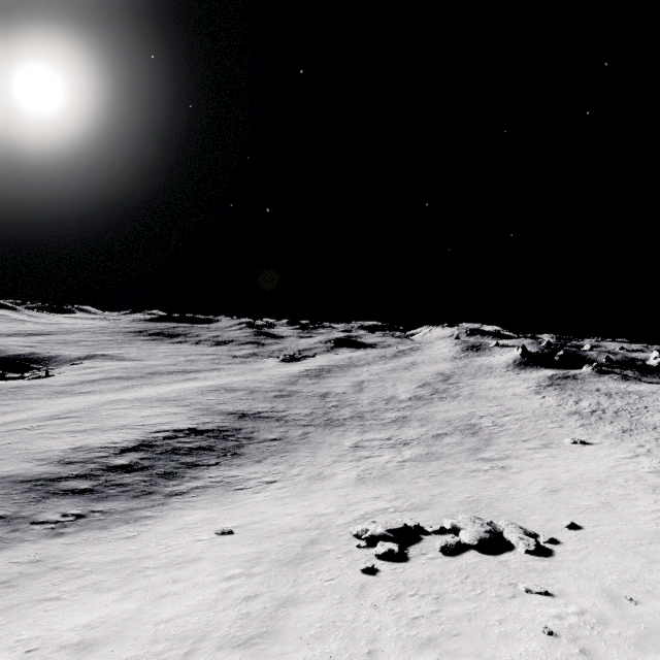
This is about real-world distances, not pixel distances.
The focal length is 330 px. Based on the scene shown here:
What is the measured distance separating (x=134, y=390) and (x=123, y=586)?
61.4m

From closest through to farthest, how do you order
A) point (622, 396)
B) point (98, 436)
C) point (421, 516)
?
point (421, 516) → point (98, 436) → point (622, 396)

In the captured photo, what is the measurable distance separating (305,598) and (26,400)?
68852 mm

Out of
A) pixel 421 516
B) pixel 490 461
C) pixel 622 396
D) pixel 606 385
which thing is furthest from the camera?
pixel 606 385

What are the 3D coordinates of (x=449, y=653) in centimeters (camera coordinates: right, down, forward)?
(245, 665, 679)

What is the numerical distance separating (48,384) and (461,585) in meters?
88.8

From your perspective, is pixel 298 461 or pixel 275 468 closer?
pixel 275 468

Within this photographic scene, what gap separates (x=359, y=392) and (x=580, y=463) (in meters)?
39.9

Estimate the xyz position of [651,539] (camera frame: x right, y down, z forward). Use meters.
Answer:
(10.92, 7.13, 11.22)

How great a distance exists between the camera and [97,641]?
827cm

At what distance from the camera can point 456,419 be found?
43.2 m

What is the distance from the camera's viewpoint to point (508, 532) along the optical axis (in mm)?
12211

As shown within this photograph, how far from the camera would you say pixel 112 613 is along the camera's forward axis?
31.1 feet

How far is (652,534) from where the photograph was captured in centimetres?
1161

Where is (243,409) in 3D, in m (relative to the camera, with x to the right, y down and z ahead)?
(-11.48, 10.66, 44.00)

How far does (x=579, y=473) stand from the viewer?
2125 centimetres

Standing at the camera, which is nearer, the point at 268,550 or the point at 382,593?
the point at 382,593

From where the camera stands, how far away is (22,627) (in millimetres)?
9109

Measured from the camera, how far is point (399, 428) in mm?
39812

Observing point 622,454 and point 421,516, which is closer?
point 421,516

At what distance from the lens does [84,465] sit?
73.3 ft

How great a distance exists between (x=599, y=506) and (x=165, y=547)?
19238mm

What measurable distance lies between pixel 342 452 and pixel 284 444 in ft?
19.2
